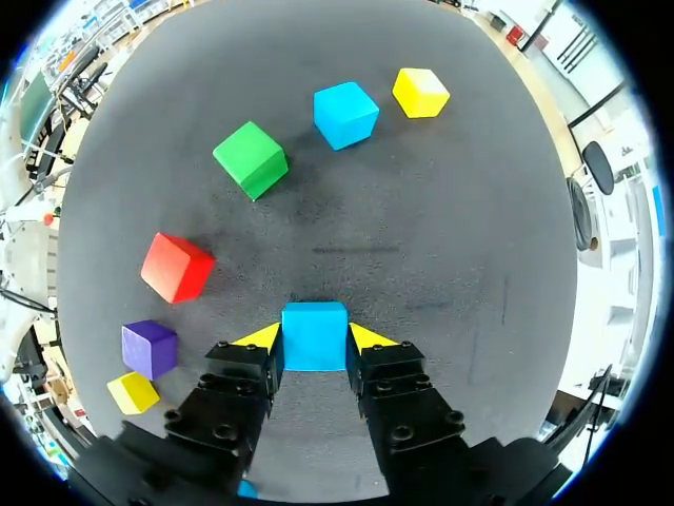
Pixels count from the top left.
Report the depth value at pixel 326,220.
Looks like 13.4 cm.
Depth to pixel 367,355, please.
Approximately 6.9 cm.
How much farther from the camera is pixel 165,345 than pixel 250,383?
Roughly 4.7 cm.
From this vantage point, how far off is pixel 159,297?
Approximately 12.6 cm.
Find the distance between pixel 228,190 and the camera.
Close to 13.5 cm.
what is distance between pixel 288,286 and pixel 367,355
They're about 7.1 cm apart.
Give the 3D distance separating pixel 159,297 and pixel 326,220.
Somewhere around 13.1 cm.
